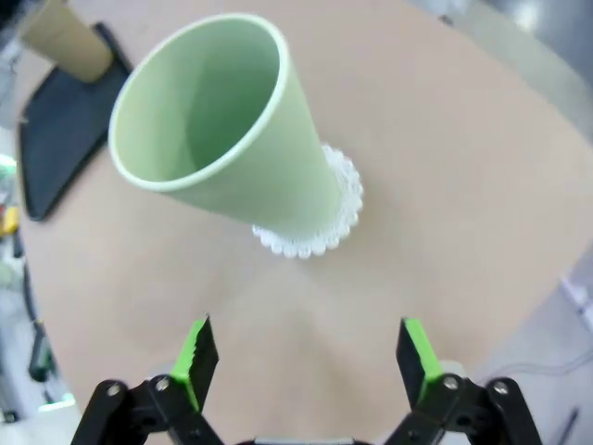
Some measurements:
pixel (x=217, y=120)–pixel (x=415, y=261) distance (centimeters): 16.8
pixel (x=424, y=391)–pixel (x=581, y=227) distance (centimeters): 21.9
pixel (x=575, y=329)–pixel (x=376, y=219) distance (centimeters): 107.8
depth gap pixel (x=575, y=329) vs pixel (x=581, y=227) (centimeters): 61.3
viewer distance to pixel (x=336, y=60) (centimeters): 29.3
